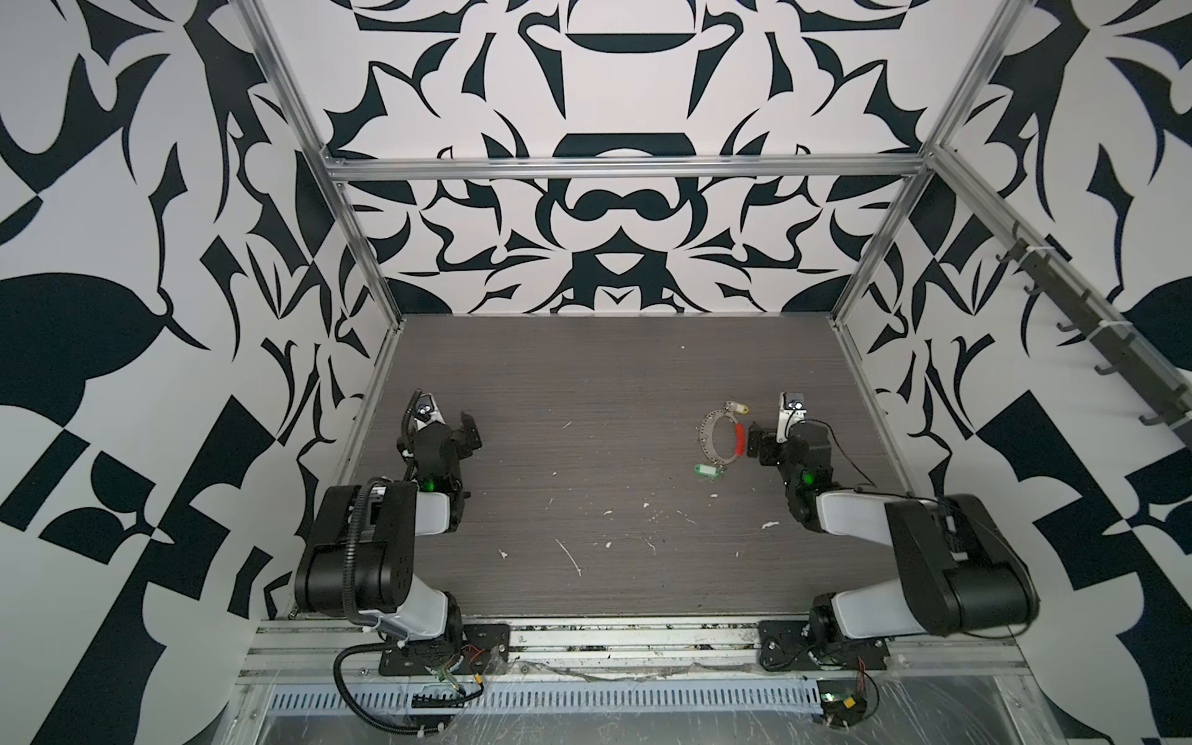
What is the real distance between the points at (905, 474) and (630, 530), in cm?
60.9
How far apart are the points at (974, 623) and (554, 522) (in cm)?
63.5
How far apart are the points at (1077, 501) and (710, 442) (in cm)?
54.8
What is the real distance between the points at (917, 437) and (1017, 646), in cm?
37.5
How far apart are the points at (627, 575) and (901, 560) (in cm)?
46.2
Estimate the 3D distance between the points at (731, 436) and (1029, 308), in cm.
53.1
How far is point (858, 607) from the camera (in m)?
0.64
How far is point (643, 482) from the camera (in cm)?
94.5
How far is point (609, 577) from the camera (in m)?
0.83
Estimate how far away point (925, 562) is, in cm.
45.6
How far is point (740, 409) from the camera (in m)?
1.05
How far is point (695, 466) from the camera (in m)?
0.96
